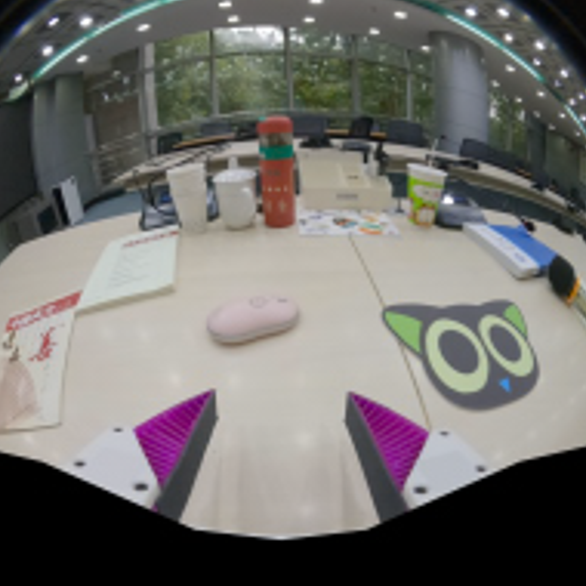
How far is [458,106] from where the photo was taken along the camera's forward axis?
2.553 metres

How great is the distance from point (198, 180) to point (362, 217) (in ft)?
1.168

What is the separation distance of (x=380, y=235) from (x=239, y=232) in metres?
0.281

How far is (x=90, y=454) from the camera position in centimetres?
6.4

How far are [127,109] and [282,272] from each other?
551.2 centimetres

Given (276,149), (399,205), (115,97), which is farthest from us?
(115,97)

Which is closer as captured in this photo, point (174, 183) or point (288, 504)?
point (288, 504)

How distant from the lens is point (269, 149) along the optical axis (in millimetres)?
441

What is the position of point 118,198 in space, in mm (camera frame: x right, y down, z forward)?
(-3089, -1699, 3865)

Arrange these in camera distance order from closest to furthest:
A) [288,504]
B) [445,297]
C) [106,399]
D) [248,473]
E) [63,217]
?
[288,504]
[248,473]
[106,399]
[445,297]
[63,217]

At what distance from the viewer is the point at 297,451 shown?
192mm

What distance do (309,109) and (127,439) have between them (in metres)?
5.494

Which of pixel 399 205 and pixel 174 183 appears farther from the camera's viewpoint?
pixel 399 205

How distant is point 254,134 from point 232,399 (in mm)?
2785

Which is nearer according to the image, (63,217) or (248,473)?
(248,473)

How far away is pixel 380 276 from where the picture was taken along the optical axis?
0.393 m

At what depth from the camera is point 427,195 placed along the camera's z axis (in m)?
0.478

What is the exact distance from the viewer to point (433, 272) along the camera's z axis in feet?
1.310

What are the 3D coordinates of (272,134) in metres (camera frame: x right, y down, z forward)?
(-0.033, -0.285, 0.424)

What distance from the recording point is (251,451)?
19.2 centimetres

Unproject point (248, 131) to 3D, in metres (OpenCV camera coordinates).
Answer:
(-0.437, -1.648, 2.363)

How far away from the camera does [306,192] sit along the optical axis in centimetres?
59.0

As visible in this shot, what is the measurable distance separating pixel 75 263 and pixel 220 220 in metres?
0.364
